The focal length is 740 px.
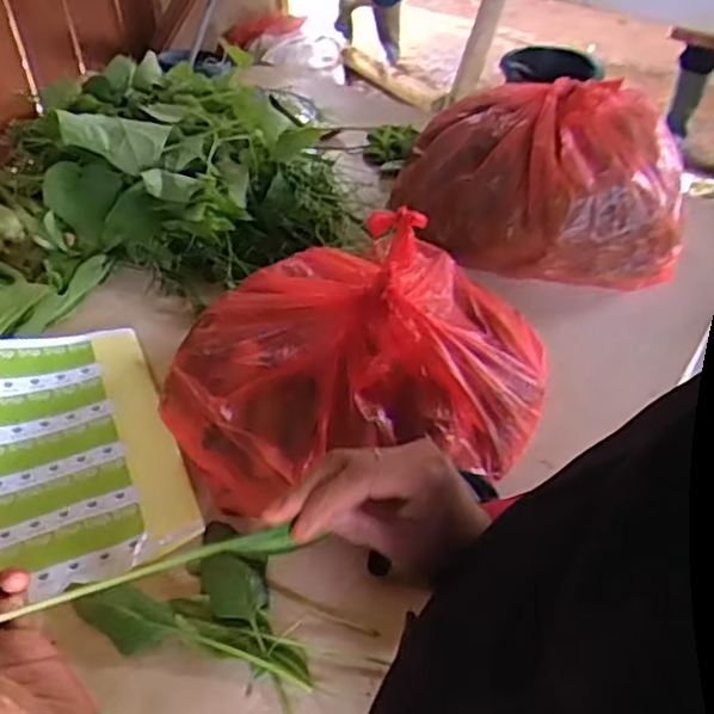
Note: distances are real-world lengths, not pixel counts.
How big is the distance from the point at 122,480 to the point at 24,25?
2.306 meters

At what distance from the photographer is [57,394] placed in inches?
32.25

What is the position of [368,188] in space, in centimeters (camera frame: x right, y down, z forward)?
(1.8, -26.1, 114.1)

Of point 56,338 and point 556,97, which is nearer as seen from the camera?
point 56,338

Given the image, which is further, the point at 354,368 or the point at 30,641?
the point at 354,368

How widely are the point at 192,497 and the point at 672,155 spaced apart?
2.372ft

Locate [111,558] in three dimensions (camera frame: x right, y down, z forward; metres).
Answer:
(-0.228, 0.187, 0.688)

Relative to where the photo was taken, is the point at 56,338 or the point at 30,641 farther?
the point at 56,338

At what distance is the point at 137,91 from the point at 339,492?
888 millimetres

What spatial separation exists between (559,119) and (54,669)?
0.849m

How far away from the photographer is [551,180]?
0.901 m

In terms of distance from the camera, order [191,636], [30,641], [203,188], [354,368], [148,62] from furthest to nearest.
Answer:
[148,62] > [203,188] > [354,368] > [191,636] > [30,641]

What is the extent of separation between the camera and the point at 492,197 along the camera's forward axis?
93.8cm

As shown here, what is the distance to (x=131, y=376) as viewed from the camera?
84.1cm

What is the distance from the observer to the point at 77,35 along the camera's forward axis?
258.8cm

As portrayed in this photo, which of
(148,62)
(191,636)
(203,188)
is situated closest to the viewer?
(191,636)

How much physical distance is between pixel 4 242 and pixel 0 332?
23.1 cm

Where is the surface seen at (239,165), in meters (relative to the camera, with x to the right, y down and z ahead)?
(-0.167, -0.271, 1.047)

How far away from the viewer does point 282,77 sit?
1.515 metres

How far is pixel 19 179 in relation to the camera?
1.035 meters

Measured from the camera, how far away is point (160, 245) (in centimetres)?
98.8

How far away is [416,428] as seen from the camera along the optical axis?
0.710m

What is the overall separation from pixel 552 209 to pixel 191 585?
58.6 centimetres
